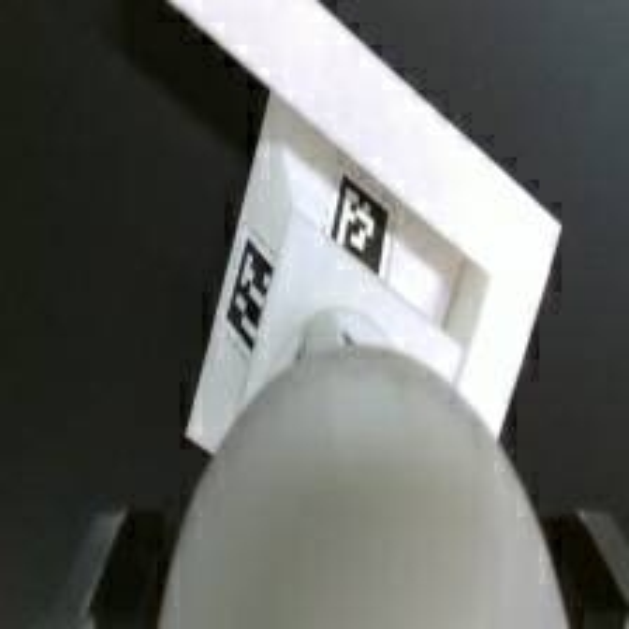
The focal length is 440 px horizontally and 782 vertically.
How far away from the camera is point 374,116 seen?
0.491 ft

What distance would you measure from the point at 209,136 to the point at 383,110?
0.072m

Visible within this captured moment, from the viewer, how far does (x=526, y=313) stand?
0.163 m

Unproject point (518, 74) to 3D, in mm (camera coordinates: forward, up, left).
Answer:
(183, 54, -82)

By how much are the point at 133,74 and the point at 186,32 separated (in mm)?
23

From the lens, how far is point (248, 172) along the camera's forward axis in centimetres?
18.1

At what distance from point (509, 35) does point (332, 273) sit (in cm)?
10.9

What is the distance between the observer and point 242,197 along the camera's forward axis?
0.596 ft

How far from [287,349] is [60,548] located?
0.450ft

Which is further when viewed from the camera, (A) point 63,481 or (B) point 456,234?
(A) point 63,481

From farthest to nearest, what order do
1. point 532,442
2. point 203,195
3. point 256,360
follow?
point 532,442 > point 203,195 > point 256,360

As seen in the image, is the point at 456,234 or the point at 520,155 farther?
the point at 520,155

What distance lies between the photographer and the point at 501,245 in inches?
6.25

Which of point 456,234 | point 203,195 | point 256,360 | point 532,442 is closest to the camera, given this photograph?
point 256,360

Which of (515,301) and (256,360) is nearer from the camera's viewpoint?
(256,360)

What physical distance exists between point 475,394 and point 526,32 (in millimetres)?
87

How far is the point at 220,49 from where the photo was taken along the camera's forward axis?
0.174 metres

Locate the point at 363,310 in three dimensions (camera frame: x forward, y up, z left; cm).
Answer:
(12.5, 0.0, -1.3)

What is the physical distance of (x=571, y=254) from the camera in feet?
0.637

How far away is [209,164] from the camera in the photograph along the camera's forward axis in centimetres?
17.9

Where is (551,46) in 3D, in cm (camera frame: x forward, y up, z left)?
(18.2, 6.1, -9.5)

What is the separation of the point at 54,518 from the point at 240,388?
0.093 metres

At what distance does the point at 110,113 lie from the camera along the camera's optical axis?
0.573ft
